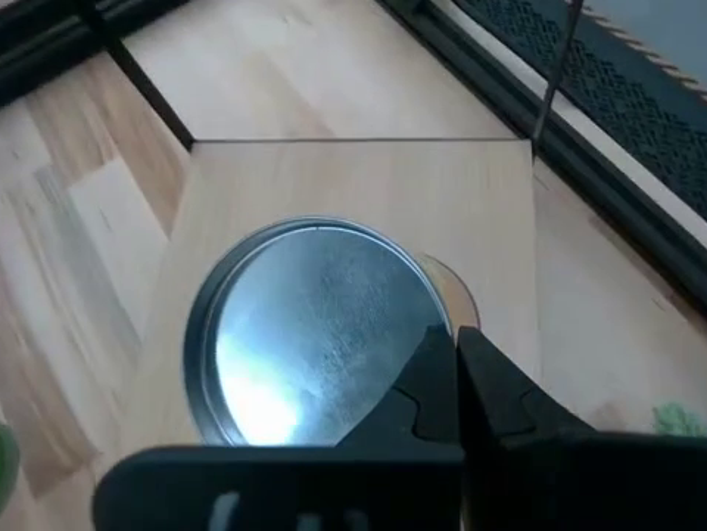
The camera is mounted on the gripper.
Which is farther away in this picture, pixel (653, 429) or pixel (234, 173)?
pixel (234, 173)
Between pixel (112, 109) and pixel (249, 397), what's the distance?
~34.0cm
what depth is pixel (112, 71) at
~40.1cm
Which is closer: pixel (427, 177), pixel (249, 397)?
pixel (249, 397)
